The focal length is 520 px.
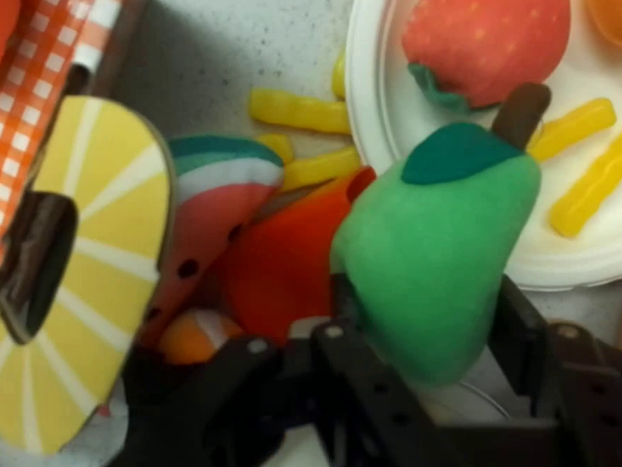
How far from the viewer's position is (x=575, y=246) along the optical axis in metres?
0.21

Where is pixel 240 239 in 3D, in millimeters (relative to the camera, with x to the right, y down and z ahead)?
(-24, 2, 179)

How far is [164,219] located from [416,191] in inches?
2.97

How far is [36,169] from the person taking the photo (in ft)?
0.37

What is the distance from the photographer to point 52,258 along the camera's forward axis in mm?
113

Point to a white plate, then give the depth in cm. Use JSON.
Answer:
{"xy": [371, 122], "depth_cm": 19.0}

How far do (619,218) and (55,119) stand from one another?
0.692 ft

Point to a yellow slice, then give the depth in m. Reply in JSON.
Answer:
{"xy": [128, 221], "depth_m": 0.099}

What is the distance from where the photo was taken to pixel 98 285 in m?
0.10

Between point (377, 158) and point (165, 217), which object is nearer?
point (165, 217)

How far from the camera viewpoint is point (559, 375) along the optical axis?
99 mm

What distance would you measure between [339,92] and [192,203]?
0.08 meters

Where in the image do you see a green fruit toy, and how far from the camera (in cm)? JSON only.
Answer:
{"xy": [436, 249], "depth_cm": 13.8}

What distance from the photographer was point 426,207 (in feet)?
0.46

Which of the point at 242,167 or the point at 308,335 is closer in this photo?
the point at 308,335

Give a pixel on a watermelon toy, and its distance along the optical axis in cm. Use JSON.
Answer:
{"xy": [212, 213], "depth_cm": 15.8}

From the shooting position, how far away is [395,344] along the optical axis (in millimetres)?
147

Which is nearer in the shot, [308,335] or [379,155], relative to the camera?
[308,335]

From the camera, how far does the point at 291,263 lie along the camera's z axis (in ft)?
0.58

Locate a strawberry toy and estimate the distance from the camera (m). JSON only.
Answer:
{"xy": [490, 36], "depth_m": 0.153}

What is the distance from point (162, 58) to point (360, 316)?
12.7 centimetres

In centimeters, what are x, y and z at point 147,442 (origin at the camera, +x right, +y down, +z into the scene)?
(-2.8, 3.6, 8.9)

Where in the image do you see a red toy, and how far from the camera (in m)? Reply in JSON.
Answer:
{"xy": [289, 263], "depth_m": 0.177}
